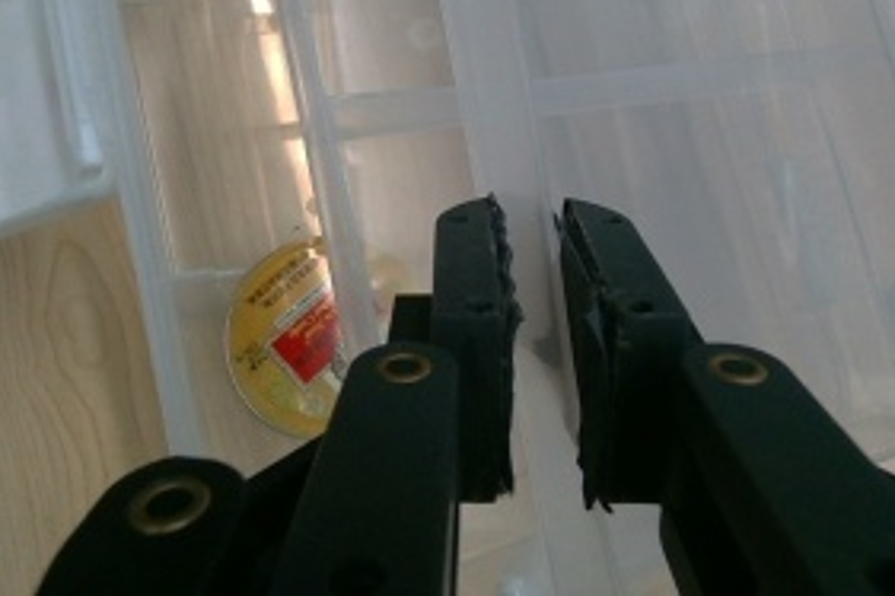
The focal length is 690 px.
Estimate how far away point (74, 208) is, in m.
0.17
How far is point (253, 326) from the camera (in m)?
0.23
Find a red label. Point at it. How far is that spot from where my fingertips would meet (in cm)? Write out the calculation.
Where the fingertips would meet: pixel (521, 253), depth ≈ 11.2 cm
Red label: pixel (307, 342), depth ≈ 23.0 cm
Ahead = object depth - fingertip depth = 23.0 - 11.2 = 11.8 cm
Right of the fingertips ≈ -6.2 cm
Down from the fingertips ≈ 3.7 cm
Straight-line distance = sqrt(ahead^2 + right^2 + down^2) = sqrt(11.8^2 + (-6.2)^2 + 3.7^2) = 13.8 cm
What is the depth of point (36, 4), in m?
0.18
